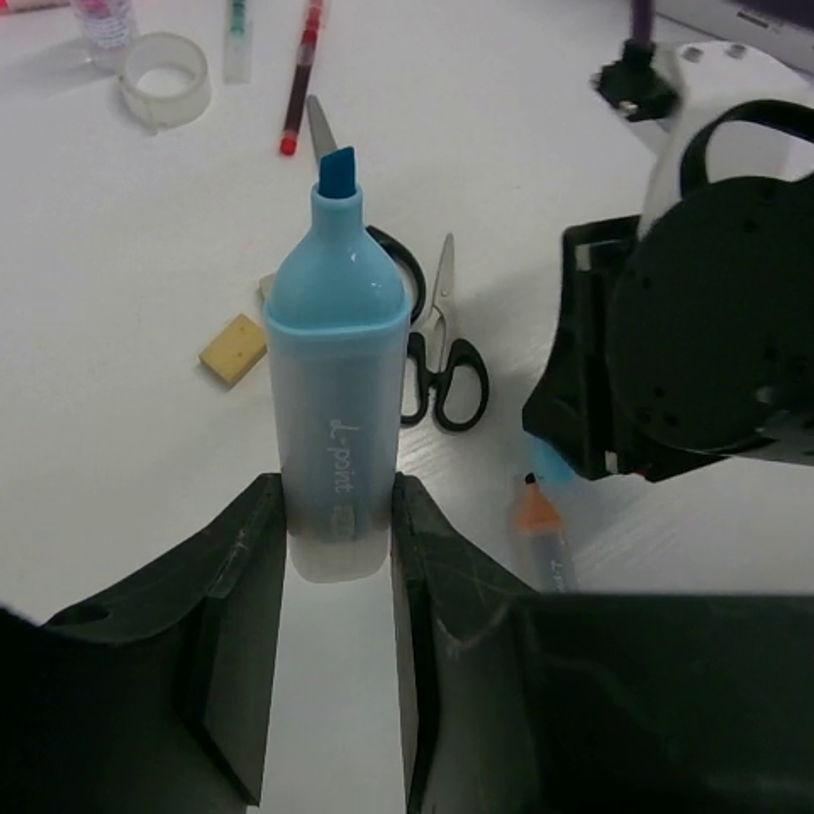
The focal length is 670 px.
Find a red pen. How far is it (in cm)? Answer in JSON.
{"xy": [287, 134], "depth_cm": 37.7}
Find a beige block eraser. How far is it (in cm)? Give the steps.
Position in the image: (234, 351)
Opposite edges: (220, 334), (252, 366)
Apparent size = sqrt((252 - 220)^2 + (366 - 334)^2) = 45 px
Real size: about 2.3 cm
Depth = focal length * real size / apparent size = 670 * 2.3 / 45 = 34.2 cm
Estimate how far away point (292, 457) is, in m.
0.127
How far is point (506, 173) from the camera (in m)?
0.392
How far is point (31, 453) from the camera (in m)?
0.322
